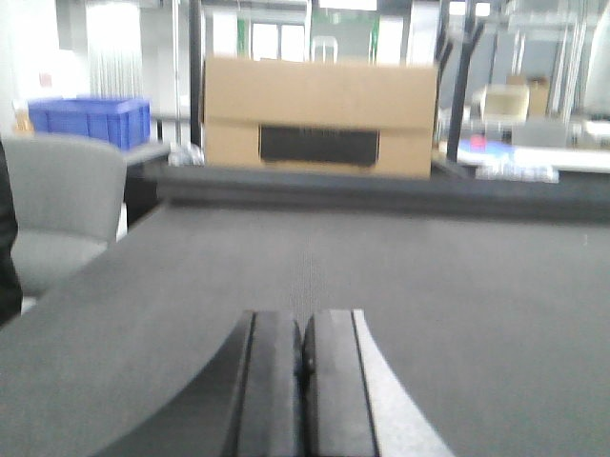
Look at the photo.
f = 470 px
Query: With the gripper fingers opening to 10 cm, is the cardboard box near (350, 118) narrow enough to fit between them?
(A) No
(B) Yes
Result: A
Query: Toward the cardboard box near (350, 118): does the blue crate near (117, 121) go closer to the camera or farther from the camera?
(A) closer
(B) farther
Result: A
Query: Determine if the cardboard box near (350, 118) sits right or left of the blue crate near (117, 121) in the picture.
(A) right
(B) left
Result: A
